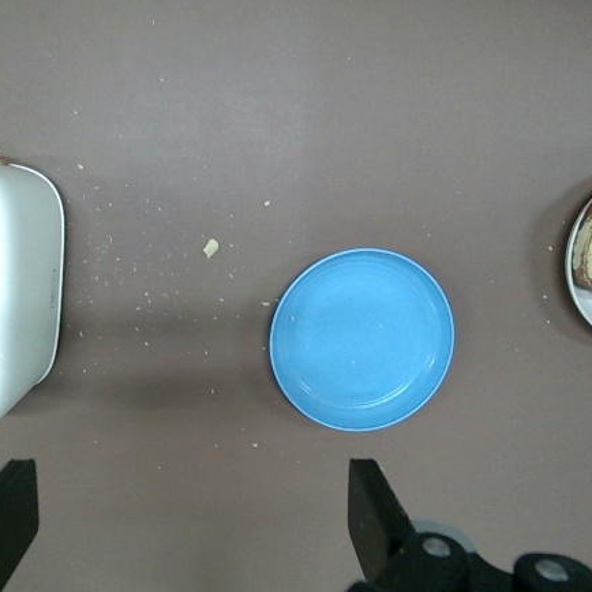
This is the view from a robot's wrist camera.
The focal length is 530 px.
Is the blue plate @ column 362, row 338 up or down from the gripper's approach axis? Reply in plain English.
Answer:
You'd move down.
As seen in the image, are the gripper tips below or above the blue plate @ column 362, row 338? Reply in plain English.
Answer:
In the image, the gripper tips are below the blue plate @ column 362, row 338.
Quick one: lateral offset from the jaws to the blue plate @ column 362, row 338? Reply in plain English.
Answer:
That's 15.5 cm right.
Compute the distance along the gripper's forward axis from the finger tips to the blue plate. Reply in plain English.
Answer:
Roughly 40.9 cm.
